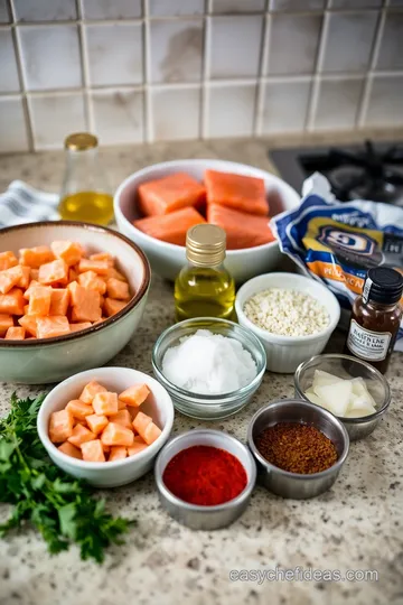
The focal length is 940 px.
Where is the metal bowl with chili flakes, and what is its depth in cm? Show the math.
Position in the image: (301, 417)
Endpoints: (287, 399), (307, 498)
Size in the image = √((307 - 287)² + (498 - 399)²) = 101 px
Actual size ≈ 8.4 cm
Depth = focal length · actual size / size in the image = 940 · 8.4 / 101 = 78.2 cm
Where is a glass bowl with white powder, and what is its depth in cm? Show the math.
Position in the image: (208, 366)
Endpoints: (152, 355), (262, 377)
Size in the image = √((262 - 152)² + (377 - 355)²) = 112 px
Actual size ≈ 9.8 cm
Depth = focal length · actual size / size in the image = 940 · 9.8 / 112 = 82.2 cm
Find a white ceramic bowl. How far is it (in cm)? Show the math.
Position in the image: (175, 253)
Endpoints: (114, 208), (296, 206)
Size in the image = √((296 - 114)² + (208 - 206)²) = 182 px
Actual size ≈ 18.2 cm
Depth = focal length · actual size / size in the image = 940 · 18.2 / 182 = 94.0 cm
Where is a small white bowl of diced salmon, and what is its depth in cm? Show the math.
Position in the image: (105, 425)
Endpoints: (39, 437), (172, 411)
Size in the image = √((172 - 39)² + (437 - 411)²) = 136 px
Actual size ≈ 11.1 cm
Depth = focal length · actual size / size in the image = 940 · 11.1 / 136 = 76.7 cm
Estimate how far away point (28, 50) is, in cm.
105.6
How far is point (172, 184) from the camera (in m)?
1.00
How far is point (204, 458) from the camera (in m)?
0.78
